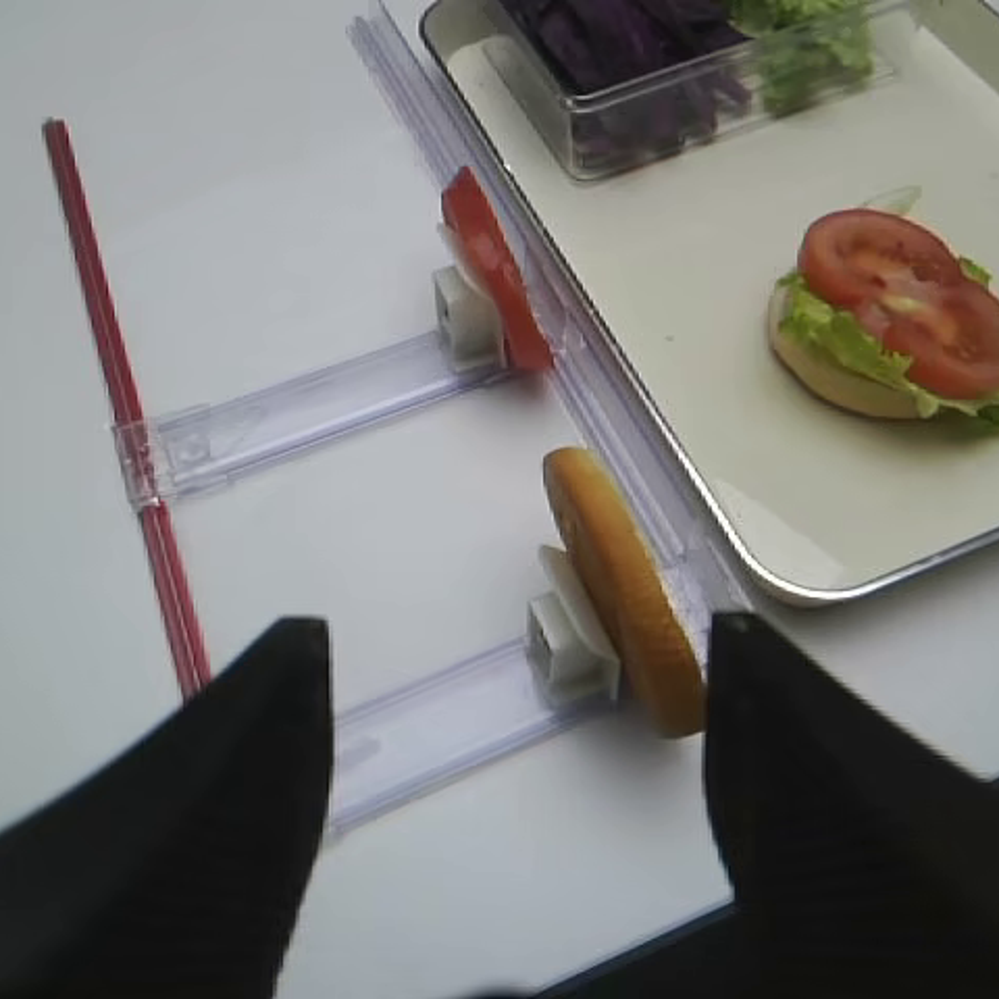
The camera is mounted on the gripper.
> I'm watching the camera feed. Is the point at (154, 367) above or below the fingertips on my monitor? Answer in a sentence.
The point at (154, 367) appears above the fingertips in the image.
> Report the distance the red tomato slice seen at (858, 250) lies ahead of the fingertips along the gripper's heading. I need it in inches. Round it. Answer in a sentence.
Along the tool axis, the red tomato slice seen at (858, 250) sits beyond the tool tip by 12 inches.
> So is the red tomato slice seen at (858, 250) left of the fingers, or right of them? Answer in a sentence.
The side of the gripper that the red tomato slice seen at (858, 250) is on is the right.
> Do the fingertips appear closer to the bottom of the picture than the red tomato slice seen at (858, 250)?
Yes.
